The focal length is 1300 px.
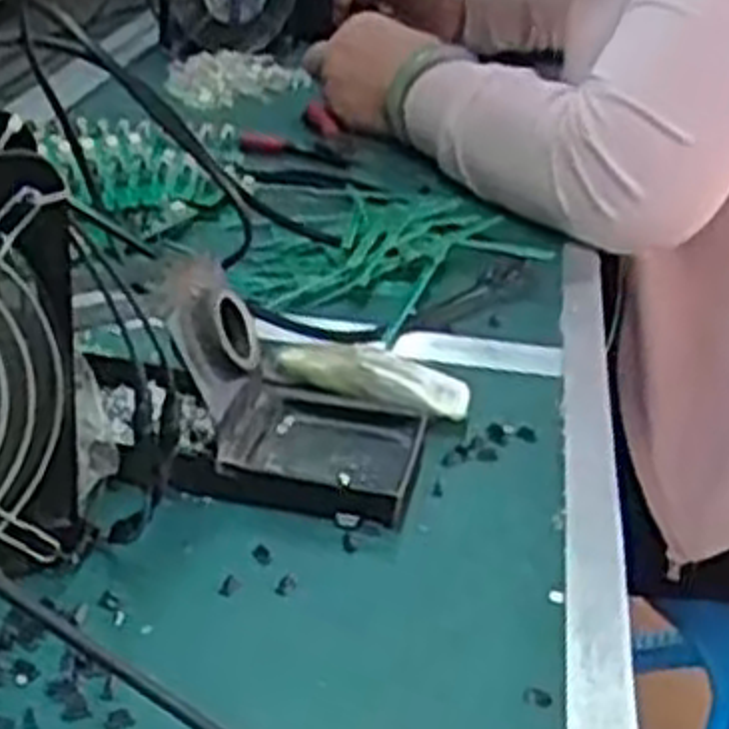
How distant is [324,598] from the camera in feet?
1.464

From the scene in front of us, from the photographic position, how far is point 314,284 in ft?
2.240

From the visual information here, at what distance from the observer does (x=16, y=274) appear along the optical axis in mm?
392

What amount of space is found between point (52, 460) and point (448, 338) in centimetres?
26.3

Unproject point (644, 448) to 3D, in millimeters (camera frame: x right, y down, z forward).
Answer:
(187, 57, 900)

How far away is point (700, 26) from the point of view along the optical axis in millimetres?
738

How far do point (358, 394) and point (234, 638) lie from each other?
0.159 m

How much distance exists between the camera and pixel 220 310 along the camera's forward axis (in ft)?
1.641

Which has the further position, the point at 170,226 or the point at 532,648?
the point at 170,226

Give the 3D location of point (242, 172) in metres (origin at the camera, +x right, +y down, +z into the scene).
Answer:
(-0.078, -0.122, 0.830)

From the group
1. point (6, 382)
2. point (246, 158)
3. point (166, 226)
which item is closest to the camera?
point (6, 382)

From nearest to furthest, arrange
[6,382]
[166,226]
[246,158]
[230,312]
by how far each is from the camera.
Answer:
[6,382] → [230,312] → [166,226] → [246,158]

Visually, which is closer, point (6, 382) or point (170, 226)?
point (6, 382)

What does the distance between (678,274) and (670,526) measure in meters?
0.179

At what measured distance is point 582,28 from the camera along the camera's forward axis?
908mm

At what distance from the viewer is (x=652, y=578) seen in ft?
3.233

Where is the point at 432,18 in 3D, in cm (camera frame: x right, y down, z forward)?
(5.7, -29.8, 115.1)

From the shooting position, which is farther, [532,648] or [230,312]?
[230,312]

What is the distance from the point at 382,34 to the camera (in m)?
0.940

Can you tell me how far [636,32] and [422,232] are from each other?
6.32 inches

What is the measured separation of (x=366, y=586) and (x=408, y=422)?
0.334 ft

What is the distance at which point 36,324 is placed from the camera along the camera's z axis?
0.402 m

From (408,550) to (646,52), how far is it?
0.375 meters
